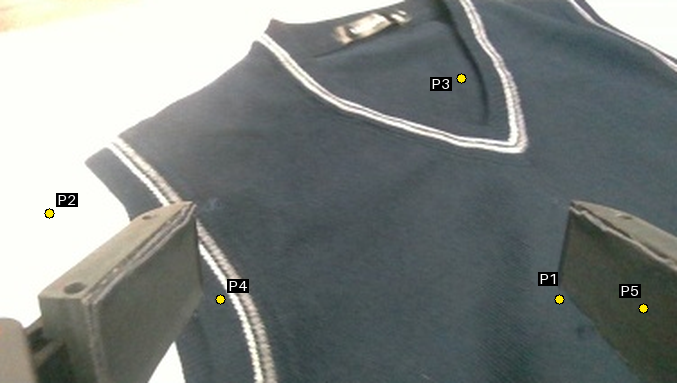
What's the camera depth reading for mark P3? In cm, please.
27.7
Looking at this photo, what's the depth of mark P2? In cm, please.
18.3
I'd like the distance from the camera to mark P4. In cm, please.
16.5
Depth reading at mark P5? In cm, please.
7.1
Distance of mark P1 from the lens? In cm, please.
17.8
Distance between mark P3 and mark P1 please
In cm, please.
16.4
